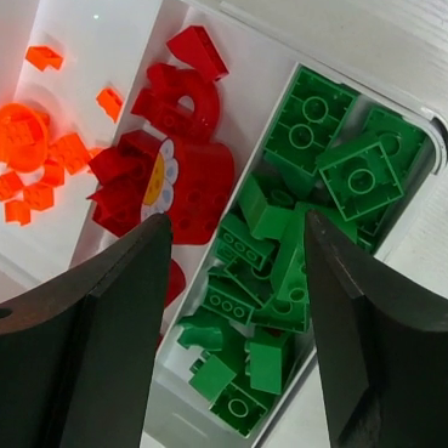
What is the Euclidean distance between the small orange brick at column 6, row 186 and the green brick at column 357, row 174? 9.9 inches.
Which one is farther, camera-wise: the green brick at column 357, row 174 or the small orange lego at column 41, row 56? The small orange lego.
Could you tell me the width of the green brick at column 357, row 174? 1.2 inches.
Give the depth of the small orange brick at column 6, row 186 relative to the camera. 13.4 inches.
